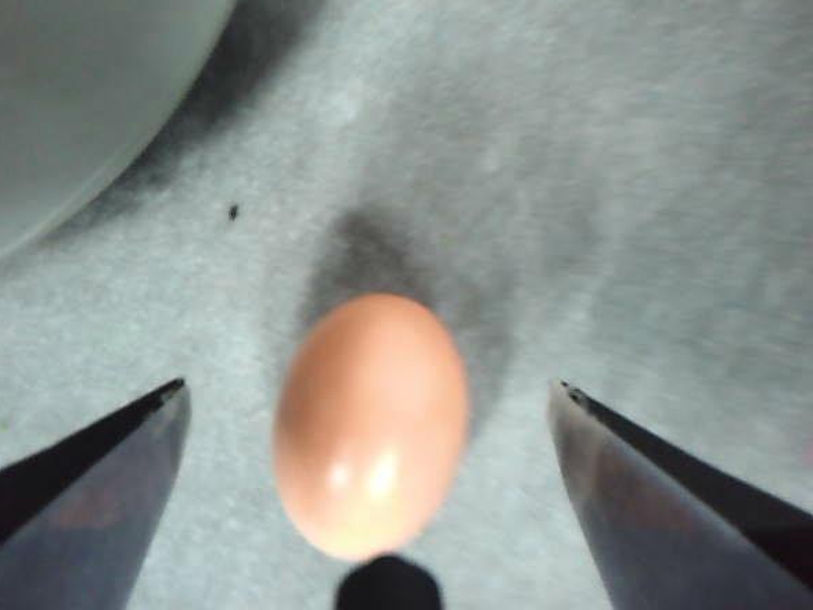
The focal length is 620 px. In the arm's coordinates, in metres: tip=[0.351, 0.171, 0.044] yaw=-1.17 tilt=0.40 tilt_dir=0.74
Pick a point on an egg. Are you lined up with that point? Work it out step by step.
Egg: pixel (370, 423)
Spot straight below the gripper: (380, 396)
Gap right in the picture: about -0.002 m
Gap up in the picture: about -0.004 m
Picture right, in the arm's axes = (cos(yaw), sin(yaw)) = (cos(-1.17), sin(-1.17)) = (0.390, -0.921)
Picture up, in the arm's axes = (-sin(yaw), cos(yaw)) = (0.921, 0.390)
Move = gap right * picture right + gap up * picture up = -0.002 * (0.390, -0.921) + (-0.004) * (0.921, 0.390) = (-0.004, 0.000) m
Target = tip + move = (0.351, 0.171) + (-0.004, 0.000) = (0.347, 0.171) m
Length of the move = sqrt((-0.004)^2 + 0.000^2) = 0.004 m
Lined up (within 0.02 m)? 0.004 < 0.02, so yes
